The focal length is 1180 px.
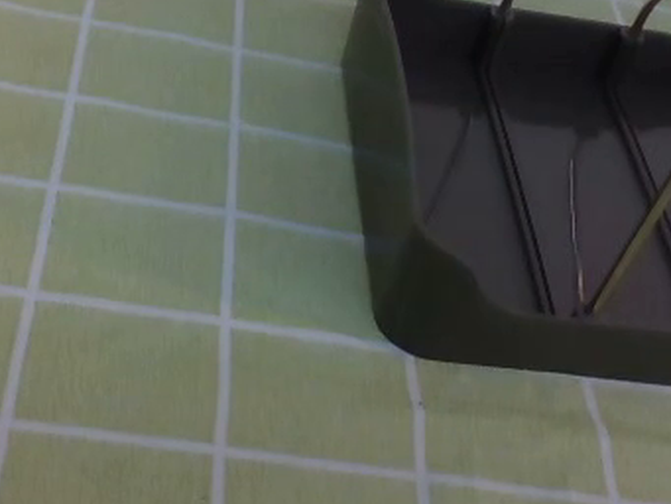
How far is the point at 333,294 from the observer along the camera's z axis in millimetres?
305

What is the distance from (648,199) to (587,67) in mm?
55

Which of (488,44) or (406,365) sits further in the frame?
(488,44)

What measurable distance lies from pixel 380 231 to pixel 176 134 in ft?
0.22

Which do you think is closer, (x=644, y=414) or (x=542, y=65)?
(x=644, y=414)

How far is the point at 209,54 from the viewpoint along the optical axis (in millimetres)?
367

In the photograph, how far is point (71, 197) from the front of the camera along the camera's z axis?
30.6 cm

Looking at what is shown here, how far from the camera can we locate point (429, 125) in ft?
1.22

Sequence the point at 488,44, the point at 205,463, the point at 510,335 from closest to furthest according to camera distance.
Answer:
the point at 205,463
the point at 510,335
the point at 488,44

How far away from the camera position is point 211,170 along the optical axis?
0.33 metres

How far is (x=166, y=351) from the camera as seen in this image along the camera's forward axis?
10.90 inches

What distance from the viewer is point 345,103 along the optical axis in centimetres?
36.7

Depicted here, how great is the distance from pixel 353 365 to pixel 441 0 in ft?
0.47

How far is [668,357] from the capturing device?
0.31 metres

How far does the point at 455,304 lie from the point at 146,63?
130mm

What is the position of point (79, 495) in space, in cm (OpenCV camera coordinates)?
(-5.3, 5.1, 24.3)

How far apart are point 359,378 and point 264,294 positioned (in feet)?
0.11

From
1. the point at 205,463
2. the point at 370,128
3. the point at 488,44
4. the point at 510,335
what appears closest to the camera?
the point at 205,463

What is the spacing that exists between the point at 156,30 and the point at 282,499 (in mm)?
171

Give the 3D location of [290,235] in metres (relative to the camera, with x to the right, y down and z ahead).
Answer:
(-0.012, -0.005, 0.318)

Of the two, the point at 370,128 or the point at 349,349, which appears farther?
the point at 370,128

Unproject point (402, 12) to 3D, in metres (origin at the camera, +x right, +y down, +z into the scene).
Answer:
(0.021, -0.075, 0.380)

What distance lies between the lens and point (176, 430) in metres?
0.26
